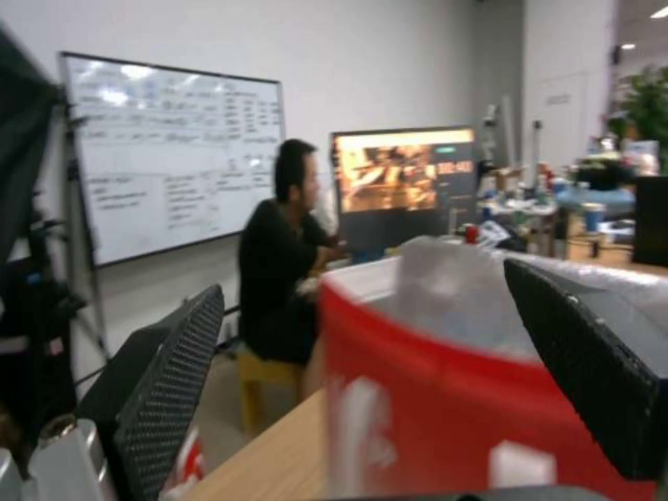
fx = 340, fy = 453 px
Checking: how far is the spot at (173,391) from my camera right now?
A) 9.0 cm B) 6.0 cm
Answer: A
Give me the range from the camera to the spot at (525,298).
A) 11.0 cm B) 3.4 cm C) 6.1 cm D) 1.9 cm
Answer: A
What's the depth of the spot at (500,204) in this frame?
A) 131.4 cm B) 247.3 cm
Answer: B
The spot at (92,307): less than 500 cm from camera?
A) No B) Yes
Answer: B
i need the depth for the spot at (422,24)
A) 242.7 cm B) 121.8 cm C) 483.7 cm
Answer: C
